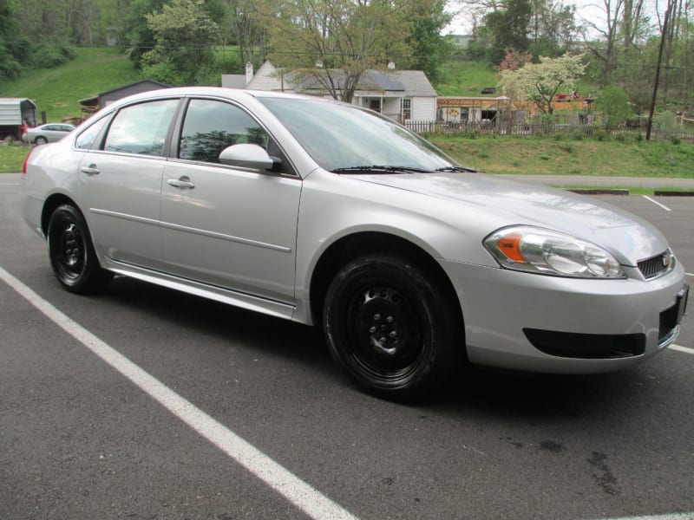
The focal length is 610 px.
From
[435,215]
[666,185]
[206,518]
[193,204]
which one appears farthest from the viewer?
[666,185]

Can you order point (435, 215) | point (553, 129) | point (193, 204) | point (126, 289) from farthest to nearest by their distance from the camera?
point (553, 129)
point (126, 289)
point (193, 204)
point (435, 215)

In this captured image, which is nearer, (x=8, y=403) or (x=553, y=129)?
(x=8, y=403)

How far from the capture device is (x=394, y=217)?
9.86 feet

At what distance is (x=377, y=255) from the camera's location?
10.1ft

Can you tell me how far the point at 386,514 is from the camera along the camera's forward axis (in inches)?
85.0

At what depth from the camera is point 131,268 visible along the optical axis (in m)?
4.43

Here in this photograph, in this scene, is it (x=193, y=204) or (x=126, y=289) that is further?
(x=126, y=289)

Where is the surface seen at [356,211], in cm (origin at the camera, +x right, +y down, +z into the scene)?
(5, -25, 313)

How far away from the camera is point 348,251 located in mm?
3322

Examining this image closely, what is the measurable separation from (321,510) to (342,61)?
37393 millimetres

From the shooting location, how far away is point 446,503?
2.23 metres

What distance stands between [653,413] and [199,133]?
3134 mm

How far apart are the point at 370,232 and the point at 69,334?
87.4 inches

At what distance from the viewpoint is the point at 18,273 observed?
18.4 ft

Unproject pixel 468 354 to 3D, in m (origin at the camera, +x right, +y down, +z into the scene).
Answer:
(0.57, 0.45, 2.87)

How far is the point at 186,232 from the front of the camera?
3.87m

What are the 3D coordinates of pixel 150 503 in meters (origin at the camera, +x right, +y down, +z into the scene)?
(-0.71, 0.87, 2.20)

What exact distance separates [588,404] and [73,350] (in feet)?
9.76

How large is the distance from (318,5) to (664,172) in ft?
69.2

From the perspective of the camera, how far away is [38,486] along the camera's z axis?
228 centimetres

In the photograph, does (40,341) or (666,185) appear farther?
(666,185)

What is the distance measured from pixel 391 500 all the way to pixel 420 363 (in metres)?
0.84
